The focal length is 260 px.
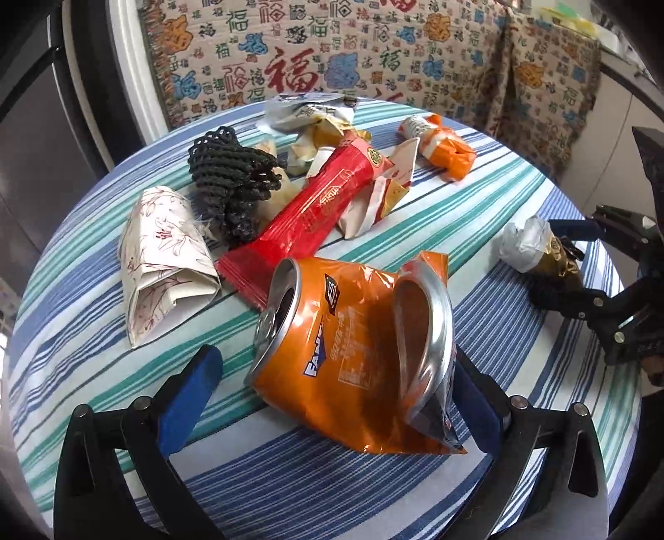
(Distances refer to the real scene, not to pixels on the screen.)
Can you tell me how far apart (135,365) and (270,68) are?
1.844 feet

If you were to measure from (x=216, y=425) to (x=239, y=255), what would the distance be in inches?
3.07

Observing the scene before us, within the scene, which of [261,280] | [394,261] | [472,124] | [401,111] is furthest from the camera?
[472,124]

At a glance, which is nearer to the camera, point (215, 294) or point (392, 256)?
point (215, 294)

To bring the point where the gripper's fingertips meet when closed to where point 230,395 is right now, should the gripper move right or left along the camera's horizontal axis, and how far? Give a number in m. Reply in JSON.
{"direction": "left", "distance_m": 0.042}

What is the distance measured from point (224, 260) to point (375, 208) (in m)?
0.08

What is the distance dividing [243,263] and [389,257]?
7.9 cm

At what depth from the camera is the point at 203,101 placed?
0.40 meters

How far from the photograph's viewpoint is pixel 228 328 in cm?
11.3

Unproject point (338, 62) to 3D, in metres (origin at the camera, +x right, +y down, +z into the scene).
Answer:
(0.019, -0.464, 0.428)

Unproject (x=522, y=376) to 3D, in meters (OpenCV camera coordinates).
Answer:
(0.095, 0.052, 0.092)

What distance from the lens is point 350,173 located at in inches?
5.14

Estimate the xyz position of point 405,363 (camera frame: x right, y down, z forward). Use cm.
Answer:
(2.1, 2.6, 6.7)

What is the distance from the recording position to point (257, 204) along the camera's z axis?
12.3 centimetres

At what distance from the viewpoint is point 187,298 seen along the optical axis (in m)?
0.12

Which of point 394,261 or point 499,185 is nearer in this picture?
point 394,261

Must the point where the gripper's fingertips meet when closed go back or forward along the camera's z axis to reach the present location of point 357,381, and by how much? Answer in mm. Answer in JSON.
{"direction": "back", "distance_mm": 55}

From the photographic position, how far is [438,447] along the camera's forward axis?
2.66 inches

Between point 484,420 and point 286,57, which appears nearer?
point 484,420

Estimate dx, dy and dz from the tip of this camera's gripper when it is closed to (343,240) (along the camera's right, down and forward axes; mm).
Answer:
(8, -53, 17)

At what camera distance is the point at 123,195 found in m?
0.20

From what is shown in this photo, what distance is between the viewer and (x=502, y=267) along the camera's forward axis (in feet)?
0.45

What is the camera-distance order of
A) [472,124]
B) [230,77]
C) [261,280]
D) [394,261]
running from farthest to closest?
[472,124], [230,77], [394,261], [261,280]

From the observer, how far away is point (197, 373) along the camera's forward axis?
8.0 cm

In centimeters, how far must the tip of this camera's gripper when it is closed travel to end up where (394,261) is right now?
5.6

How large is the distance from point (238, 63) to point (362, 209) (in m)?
0.49

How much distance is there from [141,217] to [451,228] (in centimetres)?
18.7
